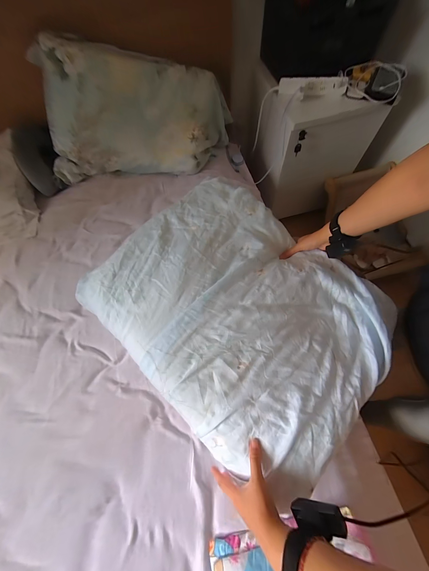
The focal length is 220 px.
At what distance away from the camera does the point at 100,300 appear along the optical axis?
58.1 cm

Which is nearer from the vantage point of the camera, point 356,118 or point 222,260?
point 222,260

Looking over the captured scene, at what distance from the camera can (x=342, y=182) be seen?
104.9 centimetres

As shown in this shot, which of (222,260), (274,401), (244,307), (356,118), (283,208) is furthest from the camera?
(283,208)

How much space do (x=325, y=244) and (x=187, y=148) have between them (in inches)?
26.90

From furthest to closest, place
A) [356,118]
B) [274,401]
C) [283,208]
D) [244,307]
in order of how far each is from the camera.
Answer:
[283,208] → [356,118] → [244,307] → [274,401]

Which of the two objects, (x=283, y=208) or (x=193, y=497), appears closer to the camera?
(x=193, y=497)

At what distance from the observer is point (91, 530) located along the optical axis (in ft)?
1.688

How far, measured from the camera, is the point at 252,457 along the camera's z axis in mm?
397

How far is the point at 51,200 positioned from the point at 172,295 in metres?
0.810

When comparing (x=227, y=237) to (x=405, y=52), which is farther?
(x=405, y=52)

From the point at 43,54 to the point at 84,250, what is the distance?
0.638 metres

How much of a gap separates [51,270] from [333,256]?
0.904 metres

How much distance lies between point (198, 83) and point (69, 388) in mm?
1108

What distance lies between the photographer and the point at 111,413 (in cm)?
60.7

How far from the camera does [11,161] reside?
0.880 m

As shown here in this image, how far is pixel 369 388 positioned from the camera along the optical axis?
0.447m

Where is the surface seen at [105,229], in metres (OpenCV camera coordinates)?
(-0.421, -0.217, 0.867)

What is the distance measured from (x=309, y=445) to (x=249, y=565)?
291 mm

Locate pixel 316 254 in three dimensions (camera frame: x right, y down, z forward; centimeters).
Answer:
(27.0, -8.3, 59.4)

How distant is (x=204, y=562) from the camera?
18.96 inches

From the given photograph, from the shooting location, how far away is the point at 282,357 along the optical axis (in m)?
0.459

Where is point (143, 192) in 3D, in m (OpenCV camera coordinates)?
(-0.289, -0.381, 0.916)
